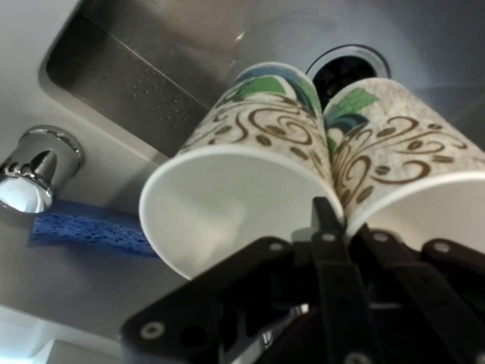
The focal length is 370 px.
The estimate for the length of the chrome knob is 6.8 centimeters.
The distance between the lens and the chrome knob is 25.5 centimeters.
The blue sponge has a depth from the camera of 28.3 centimeters.
